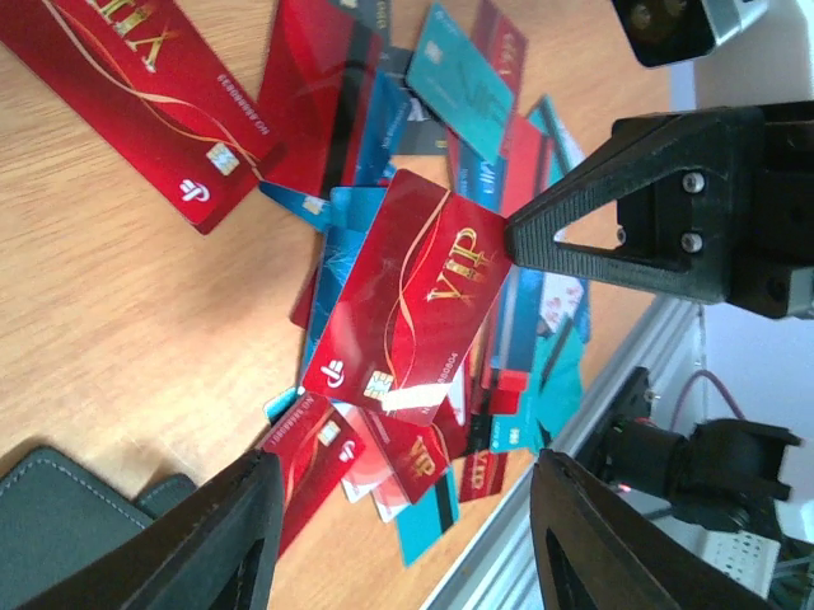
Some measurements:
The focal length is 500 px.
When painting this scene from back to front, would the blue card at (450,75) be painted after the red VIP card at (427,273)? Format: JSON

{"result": "no"}

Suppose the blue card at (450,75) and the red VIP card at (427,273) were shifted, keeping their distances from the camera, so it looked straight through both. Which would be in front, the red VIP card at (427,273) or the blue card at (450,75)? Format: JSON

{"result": "the red VIP card"}

